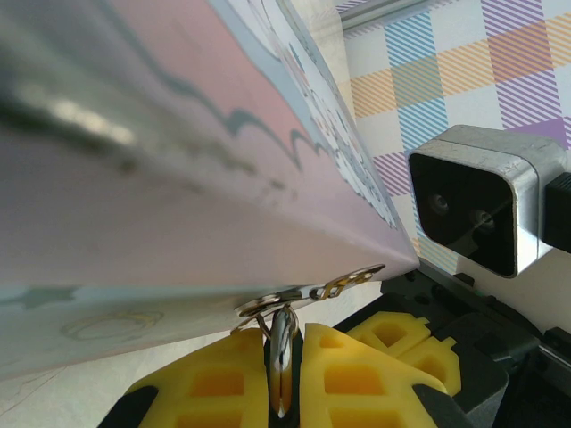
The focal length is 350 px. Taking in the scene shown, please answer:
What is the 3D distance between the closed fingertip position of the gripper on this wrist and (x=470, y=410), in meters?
0.059

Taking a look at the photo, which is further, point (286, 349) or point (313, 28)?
point (313, 28)

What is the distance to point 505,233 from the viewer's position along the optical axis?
4.25 inches

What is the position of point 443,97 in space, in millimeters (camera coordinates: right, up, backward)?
(317, 228, -675)

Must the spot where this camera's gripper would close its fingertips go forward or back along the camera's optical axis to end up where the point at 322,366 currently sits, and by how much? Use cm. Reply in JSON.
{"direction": "back", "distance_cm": 2.4}

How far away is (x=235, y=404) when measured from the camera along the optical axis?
57mm

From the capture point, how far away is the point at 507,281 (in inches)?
5.29

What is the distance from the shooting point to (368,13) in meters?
0.707

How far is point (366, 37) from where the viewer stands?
2.420 feet

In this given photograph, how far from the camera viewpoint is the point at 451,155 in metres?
0.114

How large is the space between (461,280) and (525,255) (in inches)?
1.81

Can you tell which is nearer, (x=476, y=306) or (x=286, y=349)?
(x=286, y=349)

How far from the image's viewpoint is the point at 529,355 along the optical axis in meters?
0.118

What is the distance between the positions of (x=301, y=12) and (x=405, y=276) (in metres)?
0.386

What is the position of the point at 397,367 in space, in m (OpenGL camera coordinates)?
(0.023, -0.030, -0.068)

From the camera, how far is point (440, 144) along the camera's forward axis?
0.122 m

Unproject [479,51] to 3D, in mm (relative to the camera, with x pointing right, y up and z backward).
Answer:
(373, 307, -650)

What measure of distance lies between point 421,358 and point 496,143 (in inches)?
2.94

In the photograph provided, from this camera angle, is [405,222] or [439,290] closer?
[439,290]

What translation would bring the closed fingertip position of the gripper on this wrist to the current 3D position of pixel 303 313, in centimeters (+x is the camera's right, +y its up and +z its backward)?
(1.9, -5.0, -20.9)

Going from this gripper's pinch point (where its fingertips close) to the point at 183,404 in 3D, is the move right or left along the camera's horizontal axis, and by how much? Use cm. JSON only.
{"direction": "left", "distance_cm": 1.7}

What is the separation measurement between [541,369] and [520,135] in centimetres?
8.1

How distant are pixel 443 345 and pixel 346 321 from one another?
3.6 centimetres

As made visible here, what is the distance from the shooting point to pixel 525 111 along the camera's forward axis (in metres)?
0.619

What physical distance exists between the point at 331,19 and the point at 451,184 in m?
0.594

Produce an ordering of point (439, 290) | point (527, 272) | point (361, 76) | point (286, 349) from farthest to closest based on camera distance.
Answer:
point (361, 76)
point (439, 290)
point (527, 272)
point (286, 349)

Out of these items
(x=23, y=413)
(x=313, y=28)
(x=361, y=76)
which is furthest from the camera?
(x=361, y=76)
